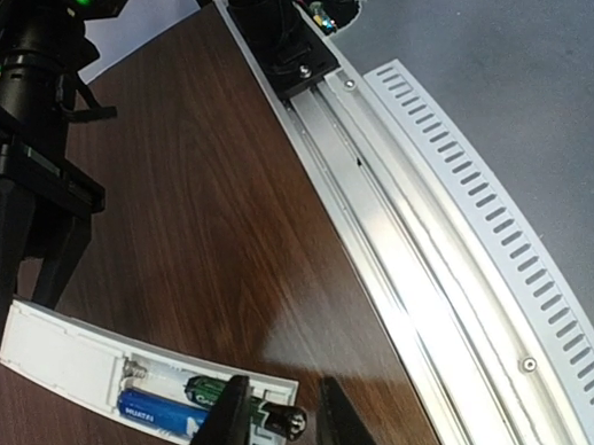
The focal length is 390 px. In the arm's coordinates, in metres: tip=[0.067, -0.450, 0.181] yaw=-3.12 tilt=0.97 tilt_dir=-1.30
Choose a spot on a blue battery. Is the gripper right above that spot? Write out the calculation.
Blue battery: at (148, 410)
Going straight down, the gripper lands at: (305, 391)
Offset right in the image ≈ -0.050 m
Offset up in the image ≈ -0.009 m
Image right, in the arm's axes = (cos(yaw), sin(yaw)) = (cos(-3.12), sin(-3.12)) = (-1.000, -0.022)
Image up, in the arm's axes = (-sin(yaw), cos(yaw)) = (0.022, -1.000)
Move = offset right × image right + offset up × image up = -0.050 × (-1.000, -0.022) + (-0.009) × (0.022, -1.000) = (0.050, 0.010) m
Target = tip + move = (0.067, -0.450) + (0.050, 0.010) = (0.117, -0.440) m
Length of the move = √(0.050² + 0.010²) = 0.051 m
Lined up (within 0.02 m)? 0.051 ≥ 0.02, so no
